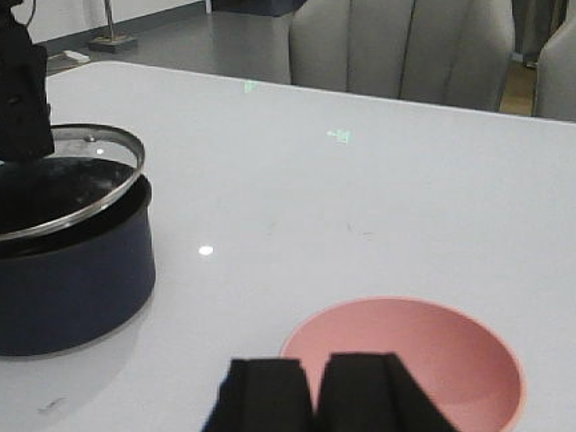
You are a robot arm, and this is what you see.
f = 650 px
Report the depth value at the spot at pixel <40, 290>. Answer in centimetres. Answer in a sentence. The estimated depth of the spot at pixel <40, 290> from the camera is 43.3 cm.
Need the camera-distance difference: the spot at pixel <358, 48> minus the spot at pixel <472, 303>. Answer in centimetres. Answer in a sentence. Measured from the camera, the spot at pixel <358, 48> sits behind the spot at pixel <472, 303> by 93.8 cm.
Assess if the spot at pixel <303, 227> is at a larger distance from the camera than the spot at pixel <383, 289>. Reply YES or NO. YES
